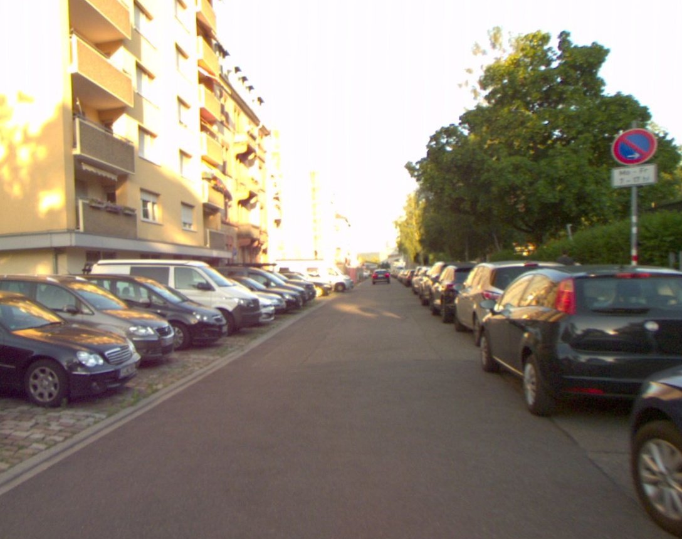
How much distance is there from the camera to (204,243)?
1256 inches

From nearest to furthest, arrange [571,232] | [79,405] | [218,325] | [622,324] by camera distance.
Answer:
[622,324]
[79,405]
[218,325]
[571,232]

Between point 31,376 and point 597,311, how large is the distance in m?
6.19

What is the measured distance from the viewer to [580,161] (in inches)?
1112

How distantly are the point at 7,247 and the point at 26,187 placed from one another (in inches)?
85.8

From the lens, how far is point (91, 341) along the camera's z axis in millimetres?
7420

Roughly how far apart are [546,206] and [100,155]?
19.6m

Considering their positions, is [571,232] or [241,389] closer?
[241,389]

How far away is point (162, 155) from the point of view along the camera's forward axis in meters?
25.8

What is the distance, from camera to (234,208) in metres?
39.7

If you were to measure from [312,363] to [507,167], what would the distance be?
21.0m

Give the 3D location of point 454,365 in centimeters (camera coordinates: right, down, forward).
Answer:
(166, 155, 985)

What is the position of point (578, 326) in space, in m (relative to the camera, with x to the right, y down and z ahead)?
(2.02, 0.52, 5.83)

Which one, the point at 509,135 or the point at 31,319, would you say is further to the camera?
the point at 509,135

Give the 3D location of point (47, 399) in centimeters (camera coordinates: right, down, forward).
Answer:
(-366, 162, 641)

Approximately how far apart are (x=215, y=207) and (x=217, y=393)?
88.3ft

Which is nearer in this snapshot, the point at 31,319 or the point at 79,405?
the point at 79,405

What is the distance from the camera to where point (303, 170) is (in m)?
65.2

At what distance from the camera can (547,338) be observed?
592 centimetres

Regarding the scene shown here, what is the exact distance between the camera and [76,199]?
58.1 feet

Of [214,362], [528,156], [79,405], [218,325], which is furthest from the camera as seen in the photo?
[528,156]

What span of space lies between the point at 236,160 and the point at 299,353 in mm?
31203

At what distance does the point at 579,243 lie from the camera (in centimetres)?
2371
